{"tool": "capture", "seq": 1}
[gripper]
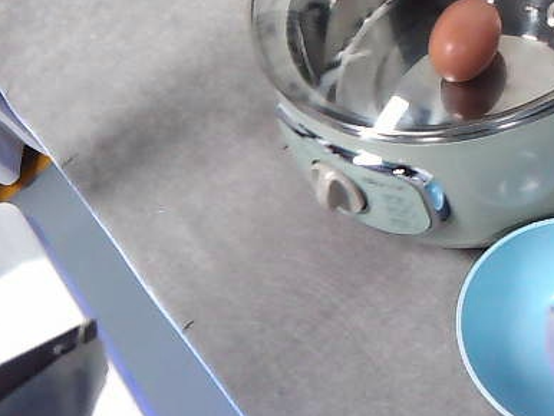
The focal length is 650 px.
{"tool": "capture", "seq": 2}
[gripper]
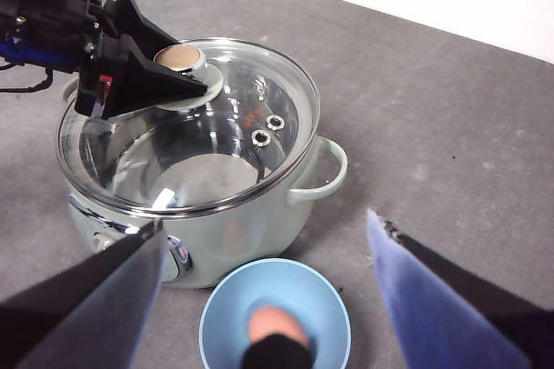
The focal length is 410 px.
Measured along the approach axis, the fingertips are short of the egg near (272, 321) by 15.7 centimeters.
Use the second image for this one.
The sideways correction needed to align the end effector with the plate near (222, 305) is 4.1 centimeters left.
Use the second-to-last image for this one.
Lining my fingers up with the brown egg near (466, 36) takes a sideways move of 8.4 centimeters right.
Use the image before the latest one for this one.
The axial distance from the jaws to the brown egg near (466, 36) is 29.4 centimeters.
